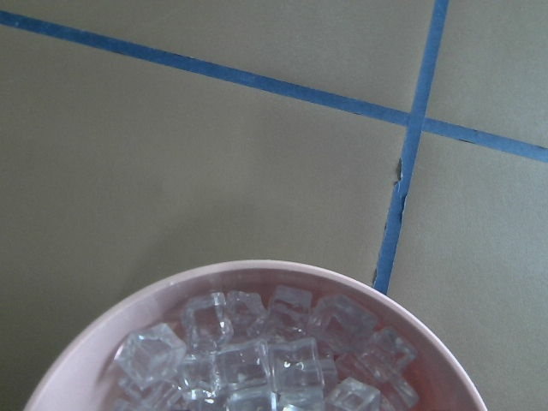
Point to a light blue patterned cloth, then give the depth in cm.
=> This image doesn't seem to have a light blue patterned cloth in it.
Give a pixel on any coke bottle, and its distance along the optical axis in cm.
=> The camera can't see the coke bottle from here.
